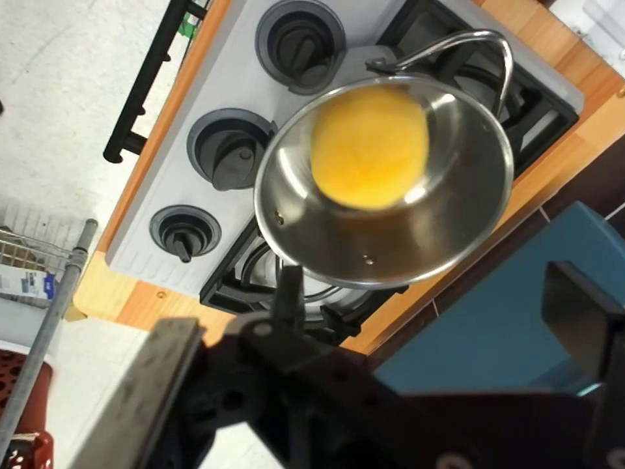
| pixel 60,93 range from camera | 96 centimeters |
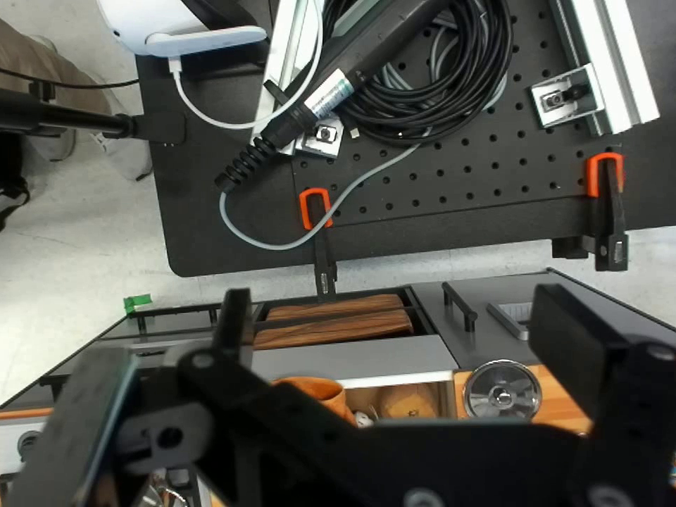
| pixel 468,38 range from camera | 45 centimeters |
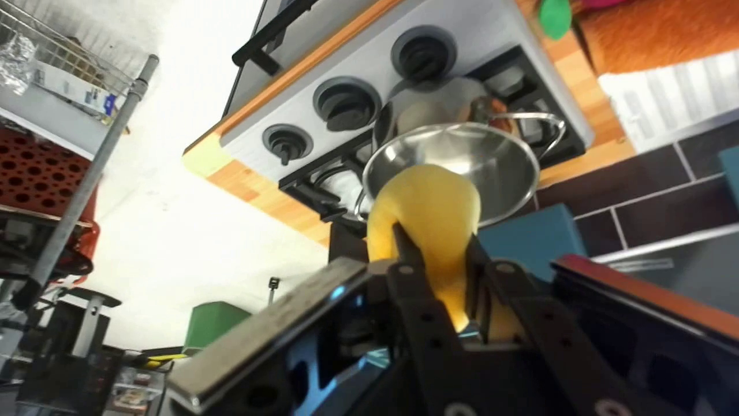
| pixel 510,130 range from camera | 29 centimeters |
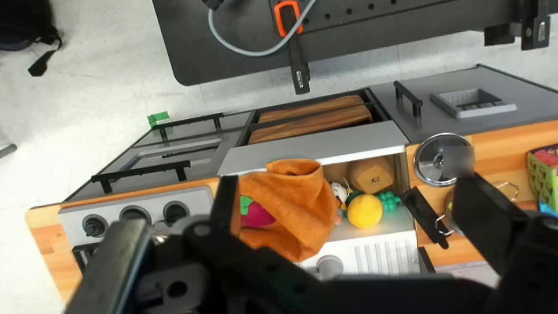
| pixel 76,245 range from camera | 78 centimeters |
